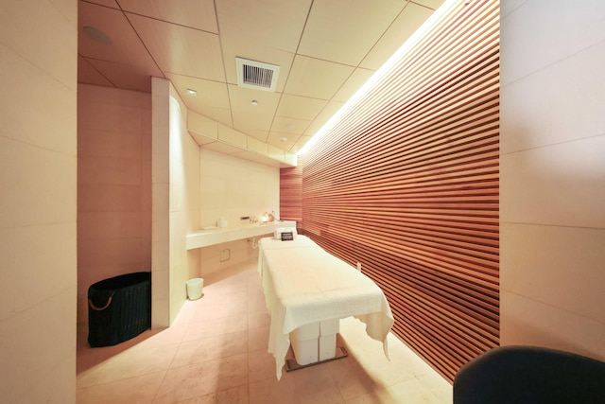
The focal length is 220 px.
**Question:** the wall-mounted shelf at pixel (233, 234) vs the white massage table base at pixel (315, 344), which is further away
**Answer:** the wall-mounted shelf

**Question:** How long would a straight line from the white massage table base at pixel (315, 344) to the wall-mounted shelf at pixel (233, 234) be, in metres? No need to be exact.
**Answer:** 1.88 m

